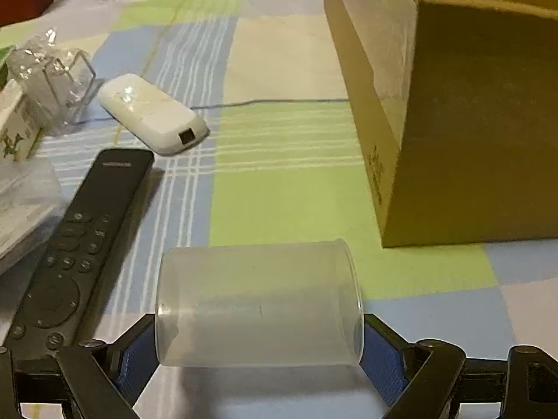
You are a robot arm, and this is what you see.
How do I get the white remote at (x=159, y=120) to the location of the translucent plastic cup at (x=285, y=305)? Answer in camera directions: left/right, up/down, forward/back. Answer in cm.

right 7.5 centimetres, then down 9.1 centimetres, then back 15.3 centimetres

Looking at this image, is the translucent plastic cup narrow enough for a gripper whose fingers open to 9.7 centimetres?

yes

